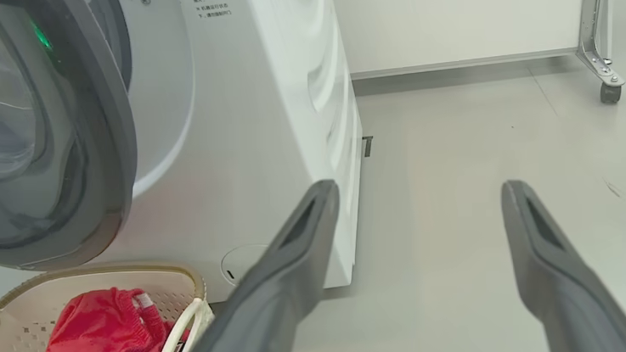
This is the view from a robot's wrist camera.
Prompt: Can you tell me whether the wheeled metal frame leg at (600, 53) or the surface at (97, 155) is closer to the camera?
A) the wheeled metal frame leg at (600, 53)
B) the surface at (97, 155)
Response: B

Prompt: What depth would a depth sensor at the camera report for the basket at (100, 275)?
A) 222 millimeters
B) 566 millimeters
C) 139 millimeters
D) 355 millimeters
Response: B

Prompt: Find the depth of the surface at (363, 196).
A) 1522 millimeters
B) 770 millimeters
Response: B

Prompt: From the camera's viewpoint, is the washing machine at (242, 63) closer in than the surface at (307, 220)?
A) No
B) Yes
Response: A

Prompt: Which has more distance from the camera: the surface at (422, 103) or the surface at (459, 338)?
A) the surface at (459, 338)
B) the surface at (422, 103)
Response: B

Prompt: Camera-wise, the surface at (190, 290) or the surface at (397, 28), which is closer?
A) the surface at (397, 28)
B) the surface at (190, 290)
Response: B

